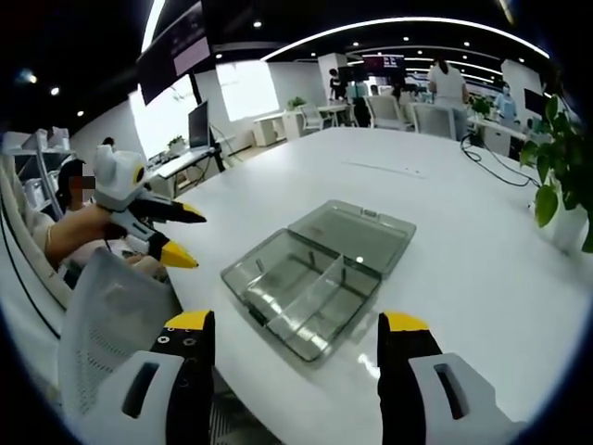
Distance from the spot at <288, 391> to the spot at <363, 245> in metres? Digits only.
0.20

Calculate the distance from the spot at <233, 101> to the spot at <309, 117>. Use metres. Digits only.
2.36

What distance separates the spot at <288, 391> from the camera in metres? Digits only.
0.14

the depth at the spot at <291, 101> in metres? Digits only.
3.60

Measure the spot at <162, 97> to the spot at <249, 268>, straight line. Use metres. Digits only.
4.97

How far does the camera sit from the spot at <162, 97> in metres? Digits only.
2.92

